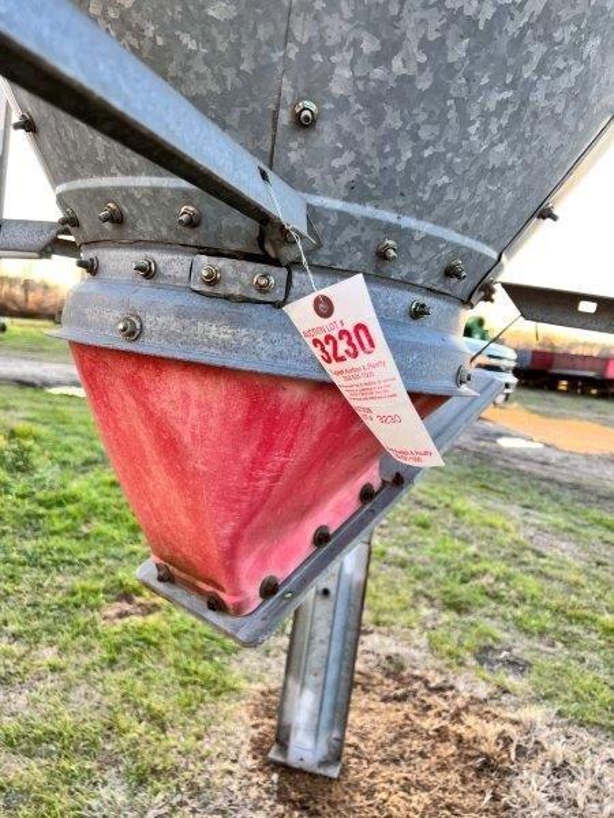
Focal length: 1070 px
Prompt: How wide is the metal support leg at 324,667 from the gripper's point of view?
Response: Around 11.0cm.

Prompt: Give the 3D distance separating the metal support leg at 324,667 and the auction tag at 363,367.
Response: Around 112.4cm.

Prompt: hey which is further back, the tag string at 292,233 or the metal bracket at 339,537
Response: The metal bracket.

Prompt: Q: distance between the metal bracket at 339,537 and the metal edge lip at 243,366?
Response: Around 33.7cm.

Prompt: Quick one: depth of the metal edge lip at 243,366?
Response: Around 85.3cm.

